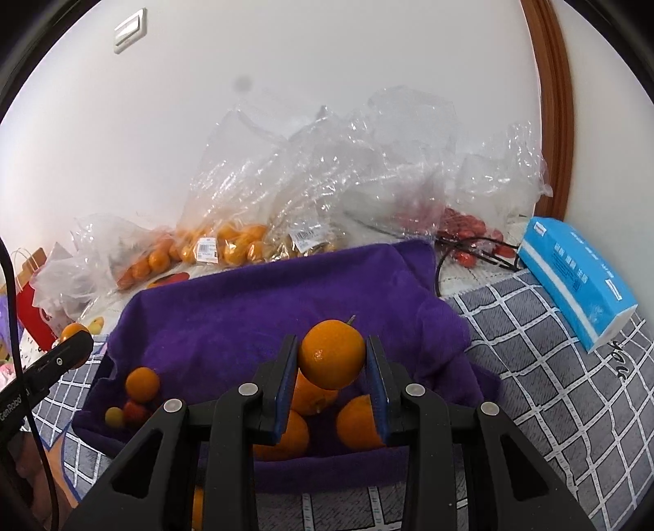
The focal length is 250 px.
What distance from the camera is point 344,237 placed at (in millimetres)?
309

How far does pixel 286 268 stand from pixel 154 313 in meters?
0.179

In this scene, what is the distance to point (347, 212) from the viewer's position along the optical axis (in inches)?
11.34

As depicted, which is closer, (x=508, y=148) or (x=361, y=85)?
(x=508, y=148)

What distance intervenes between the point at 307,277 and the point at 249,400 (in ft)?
0.673

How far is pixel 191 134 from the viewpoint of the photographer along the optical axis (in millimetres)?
329

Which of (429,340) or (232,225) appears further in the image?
(232,225)

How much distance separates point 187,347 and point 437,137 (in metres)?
0.323

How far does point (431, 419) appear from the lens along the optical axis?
6.2 centimetres

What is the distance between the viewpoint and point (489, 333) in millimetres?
192

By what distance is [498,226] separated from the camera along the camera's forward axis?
1.004 feet

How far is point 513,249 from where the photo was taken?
279 millimetres

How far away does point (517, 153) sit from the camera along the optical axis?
0.858 feet

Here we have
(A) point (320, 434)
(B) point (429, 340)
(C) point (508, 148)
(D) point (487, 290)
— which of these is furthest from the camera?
(C) point (508, 148)

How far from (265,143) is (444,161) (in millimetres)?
236

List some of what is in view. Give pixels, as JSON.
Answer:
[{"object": "short stem", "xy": [351, 320]}, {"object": "grey checked cloth", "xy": [552, 388]}]

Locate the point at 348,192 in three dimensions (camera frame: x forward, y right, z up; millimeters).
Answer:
(271, 19, 97)

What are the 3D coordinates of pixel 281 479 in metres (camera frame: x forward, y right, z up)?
(0.105, -0.028, -0.112)
